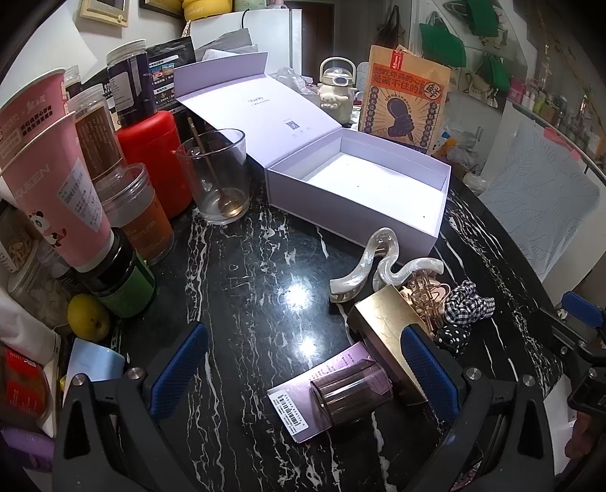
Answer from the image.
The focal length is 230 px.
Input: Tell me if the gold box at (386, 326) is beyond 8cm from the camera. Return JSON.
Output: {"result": true}
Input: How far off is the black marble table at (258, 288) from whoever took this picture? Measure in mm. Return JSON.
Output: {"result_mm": 238}
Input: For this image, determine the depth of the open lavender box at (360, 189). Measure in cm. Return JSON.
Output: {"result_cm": 35.0}
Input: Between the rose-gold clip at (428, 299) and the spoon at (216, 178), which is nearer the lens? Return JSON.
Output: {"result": "rose-gold clip"}
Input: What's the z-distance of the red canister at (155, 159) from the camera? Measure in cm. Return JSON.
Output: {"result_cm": 23.5}
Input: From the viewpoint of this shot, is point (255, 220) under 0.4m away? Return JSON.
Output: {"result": true}
